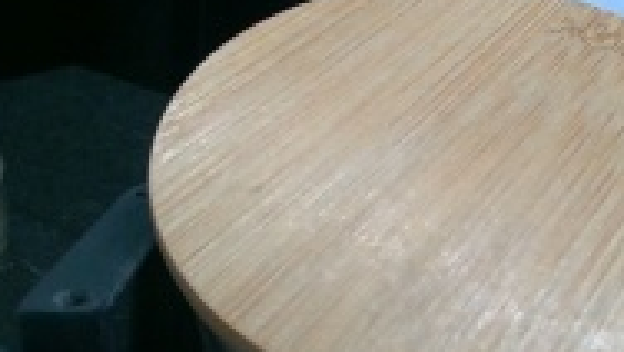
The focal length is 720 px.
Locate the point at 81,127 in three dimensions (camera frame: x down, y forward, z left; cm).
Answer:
(-2.0, 31.2, 9.5)

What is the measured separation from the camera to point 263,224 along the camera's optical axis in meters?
0.061

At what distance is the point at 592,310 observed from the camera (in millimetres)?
54

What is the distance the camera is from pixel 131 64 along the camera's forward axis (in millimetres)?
1547

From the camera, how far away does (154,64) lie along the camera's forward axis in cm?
156.2

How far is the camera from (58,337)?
0.213 ft

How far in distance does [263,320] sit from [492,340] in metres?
0.017

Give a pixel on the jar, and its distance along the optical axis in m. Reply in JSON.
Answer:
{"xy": [476, 260], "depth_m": 0.058}

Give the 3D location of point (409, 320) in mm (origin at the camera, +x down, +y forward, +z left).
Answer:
(11, 54, -7)

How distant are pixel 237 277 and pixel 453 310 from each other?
0.056 feet

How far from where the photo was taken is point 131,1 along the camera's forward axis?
149.4 centimetres

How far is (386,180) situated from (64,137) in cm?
25.9

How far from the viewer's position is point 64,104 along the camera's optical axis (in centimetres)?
33.4

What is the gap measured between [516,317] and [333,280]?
0.047ft

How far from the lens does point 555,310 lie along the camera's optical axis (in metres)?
0.054
